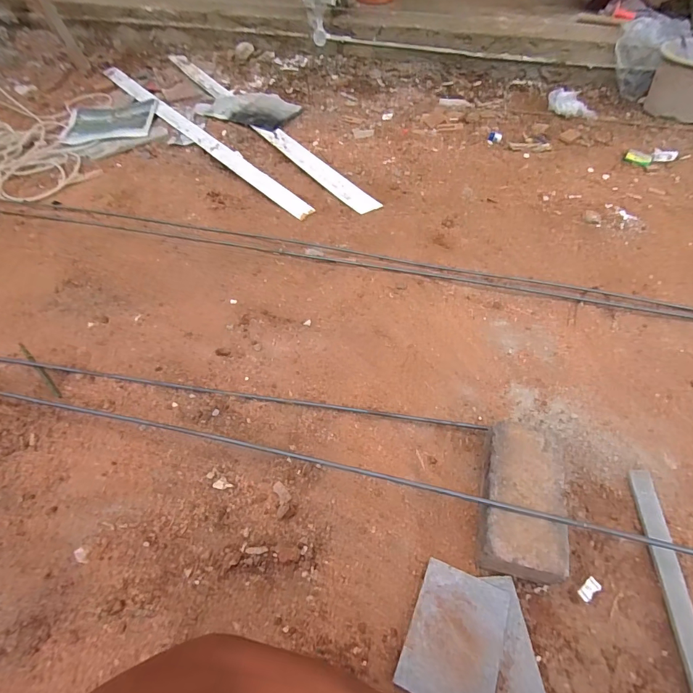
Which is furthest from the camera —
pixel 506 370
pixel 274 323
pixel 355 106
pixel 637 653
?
pixel 355 106

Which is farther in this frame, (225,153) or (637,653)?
(225,153)

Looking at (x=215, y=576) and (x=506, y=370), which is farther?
(x=506, y=370)

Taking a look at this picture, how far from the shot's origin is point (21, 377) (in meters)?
0.768

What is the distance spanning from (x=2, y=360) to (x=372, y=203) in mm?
984

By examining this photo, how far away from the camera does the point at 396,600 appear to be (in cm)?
55.4

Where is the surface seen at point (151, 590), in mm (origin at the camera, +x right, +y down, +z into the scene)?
(-272, 340, 546)

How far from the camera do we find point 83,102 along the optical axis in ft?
5.555

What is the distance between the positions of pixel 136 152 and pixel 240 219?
24.42 inches

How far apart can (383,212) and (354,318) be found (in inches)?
17.44

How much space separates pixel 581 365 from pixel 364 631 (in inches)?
23.97

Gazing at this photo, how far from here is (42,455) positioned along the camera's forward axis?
26.20 inches

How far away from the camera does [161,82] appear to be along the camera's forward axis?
5.675 feet

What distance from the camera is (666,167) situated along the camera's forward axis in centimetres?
124.4

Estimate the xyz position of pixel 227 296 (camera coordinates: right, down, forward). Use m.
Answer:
(-0.278, -0.116, 0.919)

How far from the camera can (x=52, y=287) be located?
37.26 inches

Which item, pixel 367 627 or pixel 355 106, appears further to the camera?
pixel 355 106

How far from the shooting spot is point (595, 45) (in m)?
1.513

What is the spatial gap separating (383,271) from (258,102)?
3.570 feet

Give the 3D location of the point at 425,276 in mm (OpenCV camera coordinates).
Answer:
(191, -169, 948)

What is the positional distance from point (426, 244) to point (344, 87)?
1062 millimetres

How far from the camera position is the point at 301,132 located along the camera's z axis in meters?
1.454

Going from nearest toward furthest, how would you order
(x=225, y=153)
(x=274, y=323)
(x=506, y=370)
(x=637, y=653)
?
(x=637, y=653) < (x=506, y=370) < (x=274, y=323) < (x=225, y=153)
